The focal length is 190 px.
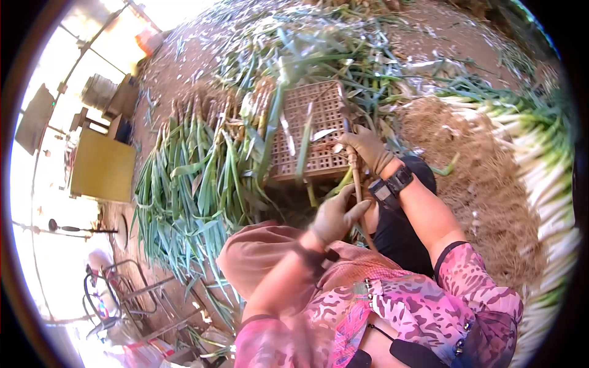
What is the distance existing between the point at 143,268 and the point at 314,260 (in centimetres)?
184.6

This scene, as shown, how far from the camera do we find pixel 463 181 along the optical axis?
55.8 cm

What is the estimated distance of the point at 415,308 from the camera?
0.169 m

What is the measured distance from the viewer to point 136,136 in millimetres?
1618

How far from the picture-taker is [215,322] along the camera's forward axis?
959 millimetres

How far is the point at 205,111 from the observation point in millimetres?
864

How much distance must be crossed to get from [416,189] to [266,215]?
0.633 m

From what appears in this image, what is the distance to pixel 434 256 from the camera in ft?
0.957

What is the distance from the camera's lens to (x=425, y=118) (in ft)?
2.323

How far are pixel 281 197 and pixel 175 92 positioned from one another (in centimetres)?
172.3

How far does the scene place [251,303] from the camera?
31.3cm

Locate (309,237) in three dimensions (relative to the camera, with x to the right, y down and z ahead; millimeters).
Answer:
(22, 102, 359)

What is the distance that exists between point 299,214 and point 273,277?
626 mm

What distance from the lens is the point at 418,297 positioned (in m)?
0.187

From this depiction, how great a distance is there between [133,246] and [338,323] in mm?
2152

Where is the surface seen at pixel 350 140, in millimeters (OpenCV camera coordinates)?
(108, -93, 372)

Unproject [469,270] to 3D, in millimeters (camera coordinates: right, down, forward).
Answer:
(244, 121, 164)
